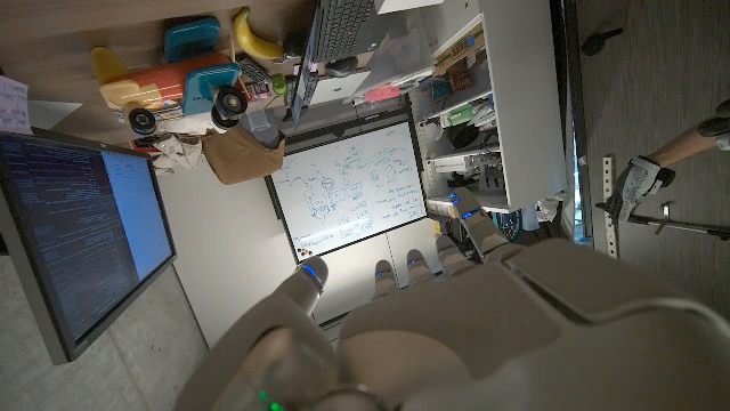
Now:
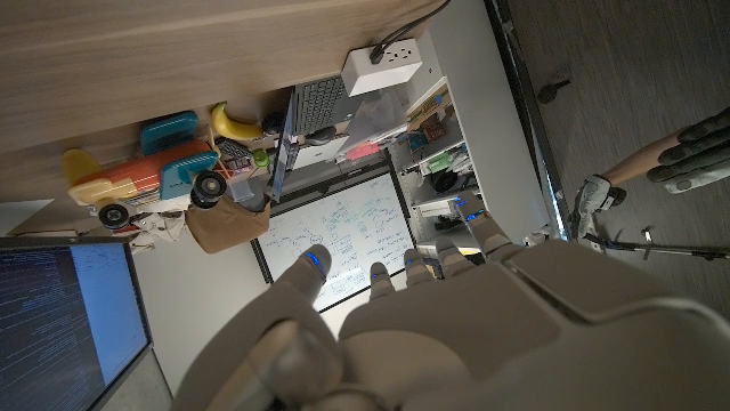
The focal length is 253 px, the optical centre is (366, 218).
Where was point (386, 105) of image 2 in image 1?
[412, 44]
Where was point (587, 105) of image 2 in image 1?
[636, 61]
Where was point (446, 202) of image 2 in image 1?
[462, 158]
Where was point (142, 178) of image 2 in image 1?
[166, 86]
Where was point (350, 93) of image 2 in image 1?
[379, 10]
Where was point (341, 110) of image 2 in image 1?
[365, 37]
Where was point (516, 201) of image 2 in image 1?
[535, 163]
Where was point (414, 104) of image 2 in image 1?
[443, 45]
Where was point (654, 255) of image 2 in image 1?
[667, 230]
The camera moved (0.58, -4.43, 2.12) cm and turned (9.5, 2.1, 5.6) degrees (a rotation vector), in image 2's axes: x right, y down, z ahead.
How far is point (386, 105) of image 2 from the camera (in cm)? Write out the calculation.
Match in image 1: (412, 44)
Lens distortion: small, but non-square pixels can throw off triangulation
Depth: about 155.7 cm
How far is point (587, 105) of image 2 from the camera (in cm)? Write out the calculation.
Match in image 1: (636, 61)
Lens distortion: small, but non-square pixels can throw off triangulation
Depth: about 126.2 cm
